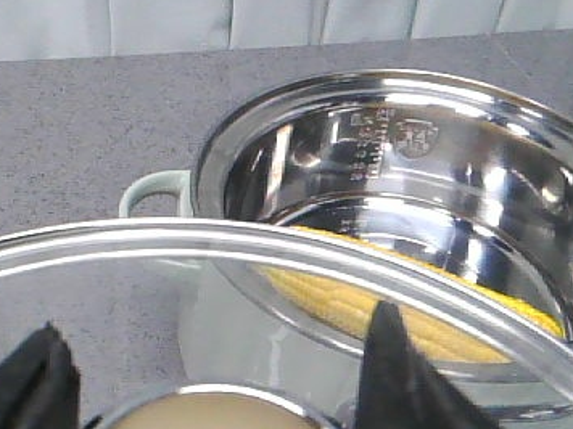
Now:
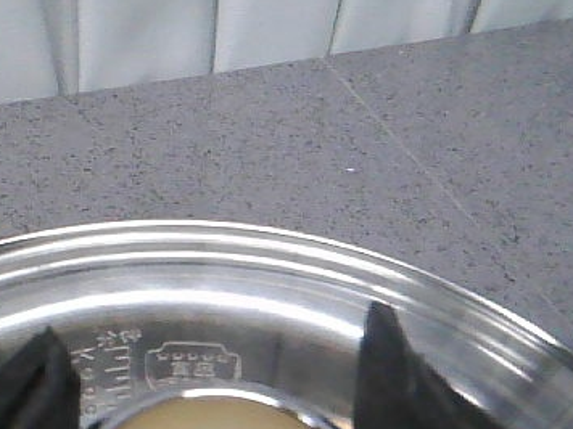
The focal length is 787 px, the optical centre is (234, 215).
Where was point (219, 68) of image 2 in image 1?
[415, 36]
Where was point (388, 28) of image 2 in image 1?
[540, 16]
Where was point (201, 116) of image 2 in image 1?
[402, 63]
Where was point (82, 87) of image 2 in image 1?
[324, 41]
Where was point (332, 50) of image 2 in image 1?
[496, 29]
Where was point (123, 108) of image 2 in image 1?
[350, 55]
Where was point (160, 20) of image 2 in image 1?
out of view
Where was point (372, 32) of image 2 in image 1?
[528, 19]
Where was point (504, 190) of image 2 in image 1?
out of view
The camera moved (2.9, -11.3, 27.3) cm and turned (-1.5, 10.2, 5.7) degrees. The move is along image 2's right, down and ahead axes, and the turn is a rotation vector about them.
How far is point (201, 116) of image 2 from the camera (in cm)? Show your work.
Same point in image 1: (402, 63)
Lens distortion: small
Without the rotation = (402, 63) rotated by (1.5, -10.2, -5.7) degrees = (244, 36)
Disparity in y = 36 − 116 = -80 px
Pixels from centre = 36 − 215 = -179 px
Depth = (focal length × move down − pixels from centre × move ahead) ÷ disparity = (787 × (-11.3) − (-179) × 27.3) ÷ (-80) = (-8893.1 − (-4886.7)) ÷ (-80) = -4006.4 ÷ (-80) = 50.1 cm
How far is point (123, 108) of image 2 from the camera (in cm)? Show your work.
Same point in image 1: (350, 55)
Lens distortion: small
Without the rotation = (350, 55) rotated by (1.5, -10.2, -5.7) degrees = (192, 31)
Disparity in y = 31 − 108 = -77 px
Pixels from centre = 31 − 215 = -184 px
Depth = (focal length × move down − pixels from centre × move ahead) ÷ disparity = (787 × (-11.3) − (-184) × 27.3) ÷ (-77) = (-8893.1 − (-5023.2)) ÷ (-77) = -3869.9 ÷ (-77) = 50.3 cm
